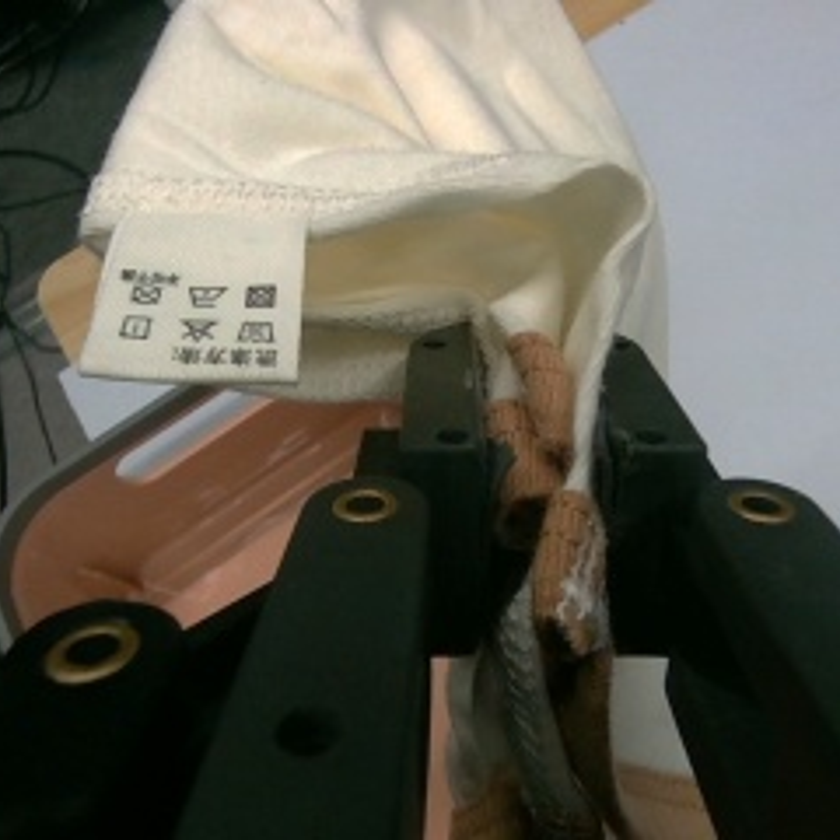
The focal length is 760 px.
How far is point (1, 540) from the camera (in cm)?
28.9
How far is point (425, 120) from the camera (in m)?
0.109
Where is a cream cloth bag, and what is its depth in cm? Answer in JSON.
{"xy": [369, 148], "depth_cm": 10.6}
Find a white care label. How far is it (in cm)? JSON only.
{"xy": [194, 323], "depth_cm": 9.3}
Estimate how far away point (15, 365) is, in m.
1.312
